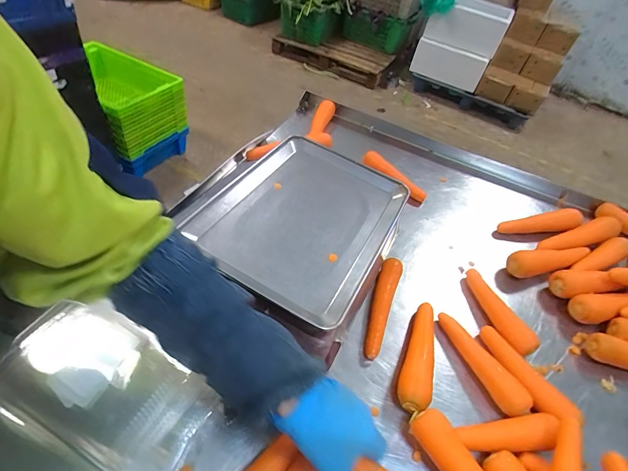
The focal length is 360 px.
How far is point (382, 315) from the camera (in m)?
0.554
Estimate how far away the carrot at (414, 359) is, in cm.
51.9
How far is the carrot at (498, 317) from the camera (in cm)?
61.0
